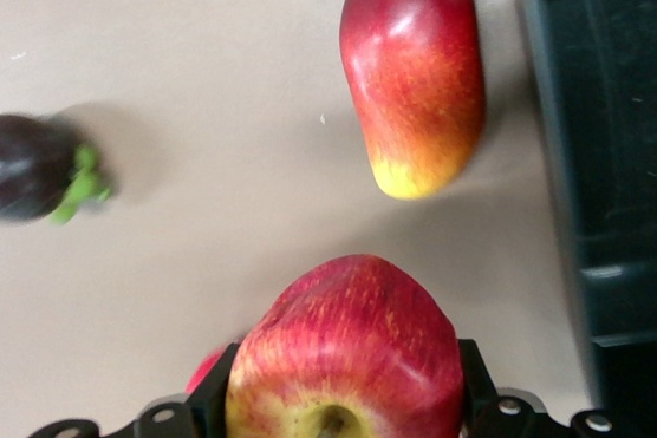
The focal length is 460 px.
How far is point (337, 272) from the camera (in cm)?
15.2
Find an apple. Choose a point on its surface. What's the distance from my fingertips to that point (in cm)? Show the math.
Where the fingertips would meet: at (353, 359), depth ≈ 16.4 cm
Apple: at (345, 377), depth ≈ 12.1 cm
Forward = object depth − fingertip depth = 12.1 − 16.4 = -4.3 cm
Right of the fingertips ≈ 0.1 cm
Down from the fingertips ≈ -1.2 cm
Total distance = √(forward² + right² + down²) = √((-4.3)² + 0.1² + (-1.2)²) = 4.5 cm
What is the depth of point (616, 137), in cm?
23.9
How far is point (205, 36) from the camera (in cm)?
25.1
